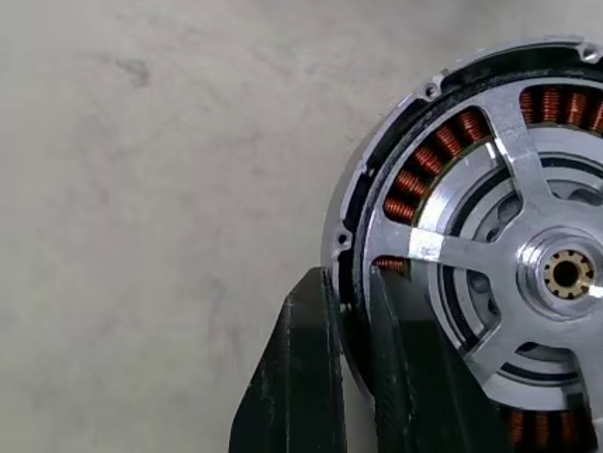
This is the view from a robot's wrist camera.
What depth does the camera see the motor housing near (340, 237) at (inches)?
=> 4.0 inches
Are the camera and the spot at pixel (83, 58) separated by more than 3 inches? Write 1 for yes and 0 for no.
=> 1
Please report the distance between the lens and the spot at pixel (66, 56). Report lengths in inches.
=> 5.5 inches
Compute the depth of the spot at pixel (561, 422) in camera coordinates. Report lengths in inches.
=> 3.9 inches
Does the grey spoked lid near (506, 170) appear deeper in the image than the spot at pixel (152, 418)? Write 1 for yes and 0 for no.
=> 0
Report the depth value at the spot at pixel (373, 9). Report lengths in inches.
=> 5.7 inches
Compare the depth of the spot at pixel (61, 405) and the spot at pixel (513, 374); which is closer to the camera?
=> The spot at pixel (513, 374)
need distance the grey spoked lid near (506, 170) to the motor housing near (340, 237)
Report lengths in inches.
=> 1.2 inches
